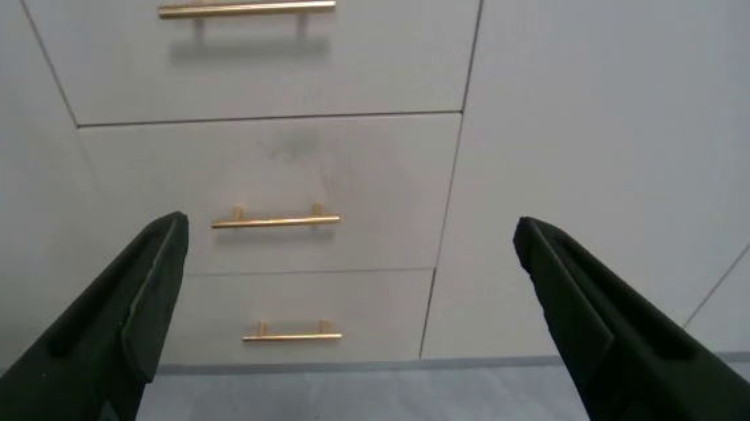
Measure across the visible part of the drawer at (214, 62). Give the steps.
Physical span: about 40.2 cm
Endpoints: (52, 62), (469, 62)
Span in the image = 469 - 52 = 417 px
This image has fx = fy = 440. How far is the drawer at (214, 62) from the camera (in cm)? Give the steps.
Depth = focal length * physical span / span in the image = 440 * 40.2 / 417 = 42.4 cm
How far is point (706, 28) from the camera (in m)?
0.406
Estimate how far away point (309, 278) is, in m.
0.629
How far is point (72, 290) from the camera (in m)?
0.639
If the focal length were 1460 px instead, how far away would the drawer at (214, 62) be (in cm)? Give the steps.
Depth = focal length * physical span / span in the image = 1460 * 40.2 / 417 = 140.7 cm
